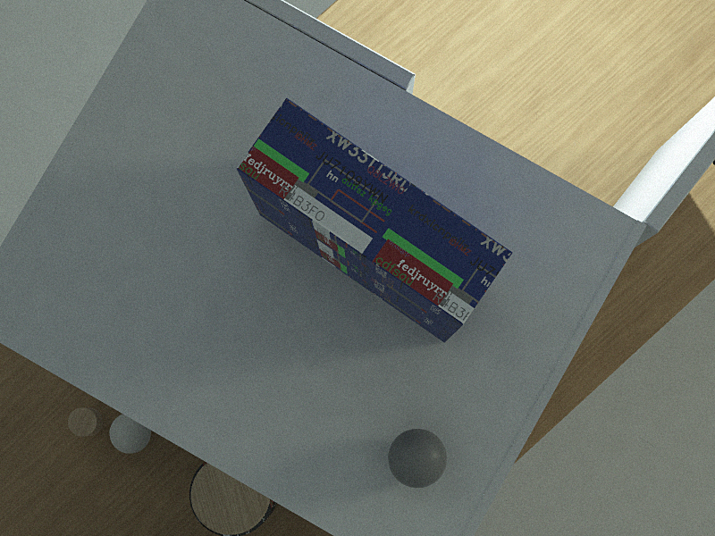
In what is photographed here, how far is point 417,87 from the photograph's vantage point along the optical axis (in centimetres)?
179.3

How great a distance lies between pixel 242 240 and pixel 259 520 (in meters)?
0.530

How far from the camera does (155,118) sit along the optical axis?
3.878 feet

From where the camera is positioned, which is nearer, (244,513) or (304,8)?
(244,513)

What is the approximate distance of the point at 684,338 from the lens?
2.680 m

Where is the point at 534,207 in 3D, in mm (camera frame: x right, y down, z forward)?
(133, -45, 1174)

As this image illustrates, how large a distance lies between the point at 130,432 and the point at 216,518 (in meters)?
0.158

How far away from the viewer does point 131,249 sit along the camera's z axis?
3.847 ft

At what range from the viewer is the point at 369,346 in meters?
1.165

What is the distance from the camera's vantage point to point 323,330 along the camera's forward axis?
3.826 feet

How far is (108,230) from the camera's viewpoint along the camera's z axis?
46.22 inches

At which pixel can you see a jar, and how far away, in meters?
(227, 503), 1.623 meters

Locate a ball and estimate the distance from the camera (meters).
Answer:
(129, 435), 1.711 meters

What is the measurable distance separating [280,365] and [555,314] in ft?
0.682

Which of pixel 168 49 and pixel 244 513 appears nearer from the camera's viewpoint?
pixel 168 49

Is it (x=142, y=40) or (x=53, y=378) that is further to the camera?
(x=53, y=378)

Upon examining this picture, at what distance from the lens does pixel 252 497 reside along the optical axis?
63.90 inches

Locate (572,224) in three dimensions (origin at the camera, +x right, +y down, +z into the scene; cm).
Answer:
(16.0, -3.2, 117.3)

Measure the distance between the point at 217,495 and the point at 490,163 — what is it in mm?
597
